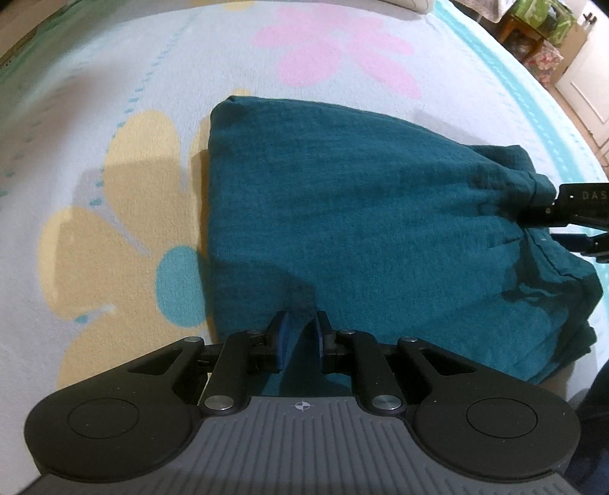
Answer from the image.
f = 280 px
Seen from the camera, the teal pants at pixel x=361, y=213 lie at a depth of 16.4cm.
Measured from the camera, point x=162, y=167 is 18.4cm away.
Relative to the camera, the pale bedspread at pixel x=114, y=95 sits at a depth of 21.4cm.
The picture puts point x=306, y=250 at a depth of 15.4cm.
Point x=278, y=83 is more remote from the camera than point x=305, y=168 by 7.5cm.
